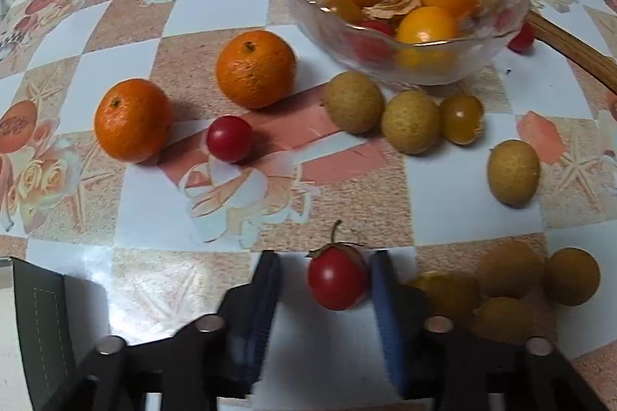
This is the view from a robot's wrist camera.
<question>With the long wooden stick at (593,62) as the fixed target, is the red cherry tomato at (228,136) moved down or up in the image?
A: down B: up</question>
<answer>B</answer>
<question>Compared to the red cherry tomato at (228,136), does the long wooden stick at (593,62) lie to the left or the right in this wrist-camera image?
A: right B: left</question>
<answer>A</answer>
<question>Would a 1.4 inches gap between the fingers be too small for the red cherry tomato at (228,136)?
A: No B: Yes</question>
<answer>A</answer>
